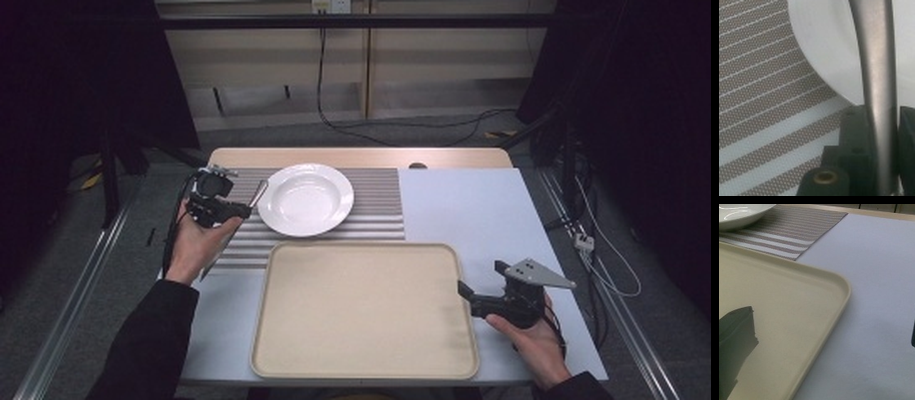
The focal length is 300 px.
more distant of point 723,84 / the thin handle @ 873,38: point 723,84
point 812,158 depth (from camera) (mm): 194
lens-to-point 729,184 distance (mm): 193
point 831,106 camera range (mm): 208
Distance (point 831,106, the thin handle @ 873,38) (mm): 113
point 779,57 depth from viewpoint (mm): 230
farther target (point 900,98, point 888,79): point 900,98
